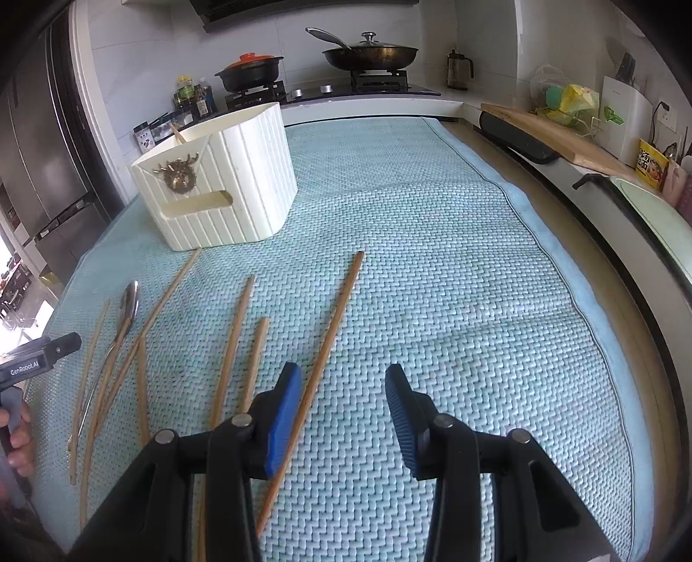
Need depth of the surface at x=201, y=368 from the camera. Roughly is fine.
I'd say 17cm.
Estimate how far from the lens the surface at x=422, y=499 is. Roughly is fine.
It's about 11cm away.
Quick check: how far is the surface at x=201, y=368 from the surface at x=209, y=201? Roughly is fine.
I get 16cm.
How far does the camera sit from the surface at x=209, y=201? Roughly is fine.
Roughly 22cm.
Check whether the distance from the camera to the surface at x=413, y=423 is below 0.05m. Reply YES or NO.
NO
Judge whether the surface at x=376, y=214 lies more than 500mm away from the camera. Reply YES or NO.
NO
